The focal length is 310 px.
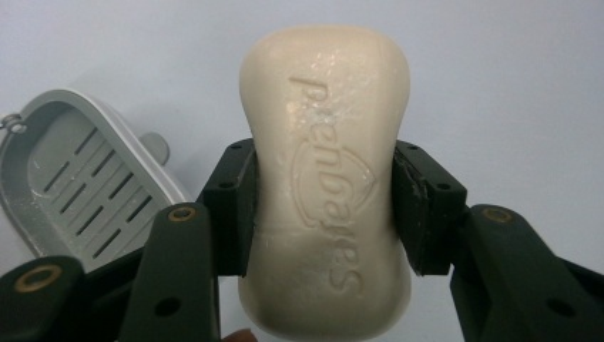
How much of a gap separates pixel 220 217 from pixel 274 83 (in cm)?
3.4

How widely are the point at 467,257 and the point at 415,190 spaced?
0.018 m

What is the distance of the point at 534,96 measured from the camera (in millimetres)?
202

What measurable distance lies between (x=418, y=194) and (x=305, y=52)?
0.043m

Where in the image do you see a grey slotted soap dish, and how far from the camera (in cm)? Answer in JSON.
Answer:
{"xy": [77, 180], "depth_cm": 17.0}

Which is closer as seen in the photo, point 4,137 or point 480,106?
point 4,137

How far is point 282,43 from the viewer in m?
0.073

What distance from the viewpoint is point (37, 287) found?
53 mm

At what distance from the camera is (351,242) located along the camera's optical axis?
0.073 metres

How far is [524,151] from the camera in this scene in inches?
7.79

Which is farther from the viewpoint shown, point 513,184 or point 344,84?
point 513,184

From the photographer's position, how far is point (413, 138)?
20.0cm

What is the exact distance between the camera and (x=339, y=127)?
0.235 feet

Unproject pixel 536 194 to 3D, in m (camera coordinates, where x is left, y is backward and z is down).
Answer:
(-0.148, -0.195, 0.015)

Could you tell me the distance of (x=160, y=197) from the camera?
145 millimetres

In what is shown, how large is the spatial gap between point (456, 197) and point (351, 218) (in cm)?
2.4

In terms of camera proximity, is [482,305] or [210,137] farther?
[210,137]

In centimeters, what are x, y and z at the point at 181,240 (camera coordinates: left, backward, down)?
(2.4, -6.2, 1.4)
